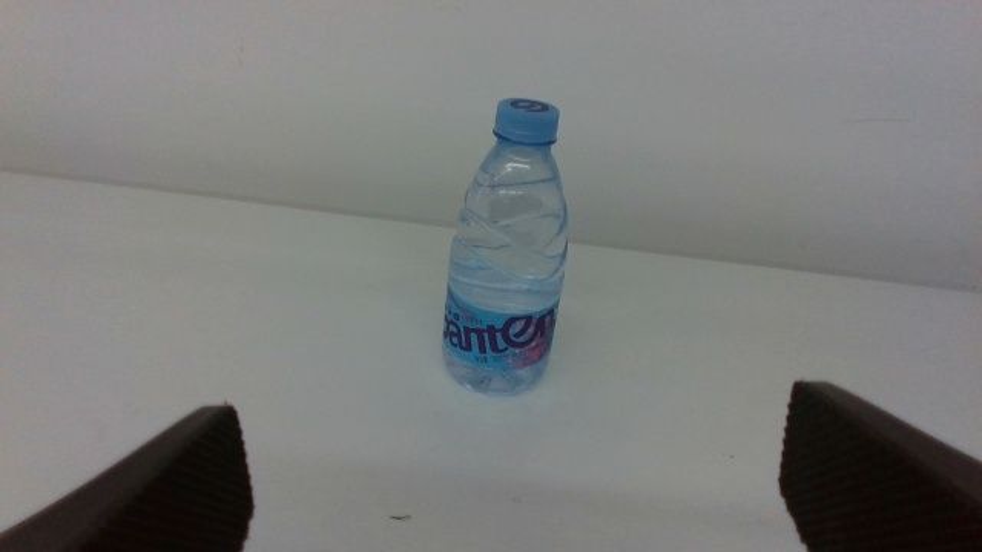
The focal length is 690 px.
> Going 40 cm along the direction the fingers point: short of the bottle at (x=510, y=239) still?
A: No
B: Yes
A
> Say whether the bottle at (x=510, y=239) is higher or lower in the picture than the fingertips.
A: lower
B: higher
B
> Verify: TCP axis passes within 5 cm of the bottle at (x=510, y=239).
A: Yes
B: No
A
